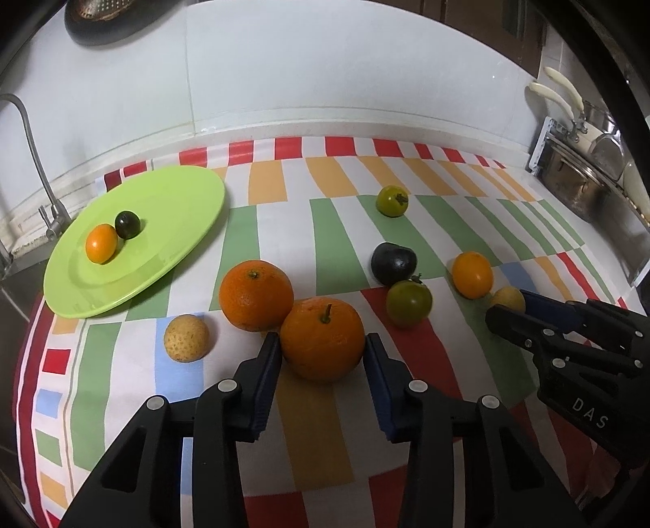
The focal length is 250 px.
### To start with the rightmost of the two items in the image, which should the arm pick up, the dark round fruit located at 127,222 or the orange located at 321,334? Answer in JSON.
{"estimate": "the orange"}

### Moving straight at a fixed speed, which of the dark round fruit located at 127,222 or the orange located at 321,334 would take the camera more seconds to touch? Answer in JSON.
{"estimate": "the dark round fruit"}

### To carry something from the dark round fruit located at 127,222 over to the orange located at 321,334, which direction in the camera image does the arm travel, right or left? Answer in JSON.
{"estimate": "right"}

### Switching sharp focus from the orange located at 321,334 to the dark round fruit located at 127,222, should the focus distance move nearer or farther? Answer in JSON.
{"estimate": "farther"}

